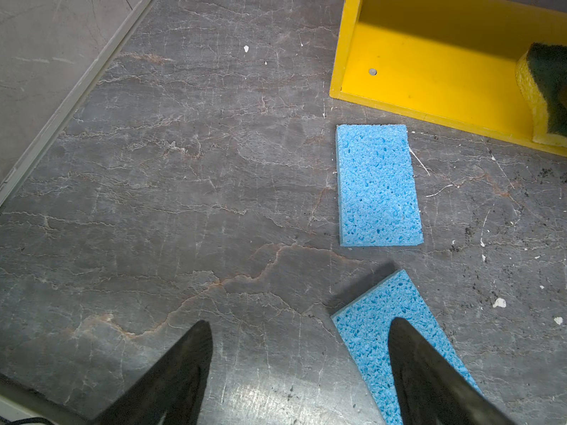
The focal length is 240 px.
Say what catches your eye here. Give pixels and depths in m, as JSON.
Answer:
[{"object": "floor", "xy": [181, 185], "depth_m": 0.257}, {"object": "bottom scourer", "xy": [546, 87], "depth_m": 0.223}]

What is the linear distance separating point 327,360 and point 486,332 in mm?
144

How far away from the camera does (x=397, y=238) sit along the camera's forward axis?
0.216 m

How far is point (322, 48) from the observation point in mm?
294

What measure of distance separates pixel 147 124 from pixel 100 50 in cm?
20.6

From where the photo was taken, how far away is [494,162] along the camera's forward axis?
24.2cm

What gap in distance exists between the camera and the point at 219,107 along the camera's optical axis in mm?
280

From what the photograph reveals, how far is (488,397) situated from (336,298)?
0.143m

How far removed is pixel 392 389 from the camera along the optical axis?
7.25 inches

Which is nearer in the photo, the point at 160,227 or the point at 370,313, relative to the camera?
the point at 370,313

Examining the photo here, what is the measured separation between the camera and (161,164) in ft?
0.867

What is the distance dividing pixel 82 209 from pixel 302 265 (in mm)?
230

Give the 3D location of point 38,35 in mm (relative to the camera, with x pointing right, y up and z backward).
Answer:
(-300, 204, -305)

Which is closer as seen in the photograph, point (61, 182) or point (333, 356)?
point (333, 356)

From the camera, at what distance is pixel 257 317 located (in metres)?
0.219

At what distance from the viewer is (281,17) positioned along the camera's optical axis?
1.024 feet

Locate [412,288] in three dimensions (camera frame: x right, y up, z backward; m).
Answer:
(0.113, -0.062, -0.201)

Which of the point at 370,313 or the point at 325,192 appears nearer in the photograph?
the point at 370,313
